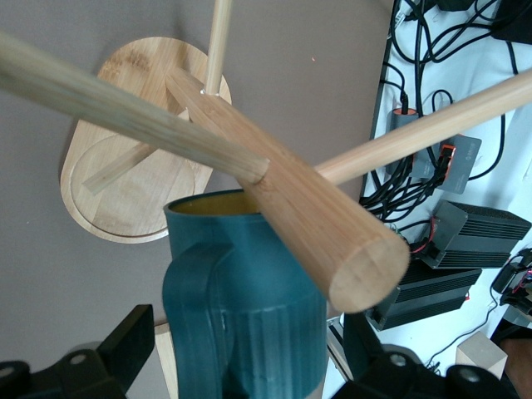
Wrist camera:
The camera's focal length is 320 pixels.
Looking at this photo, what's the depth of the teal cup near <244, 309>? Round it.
0.13 m
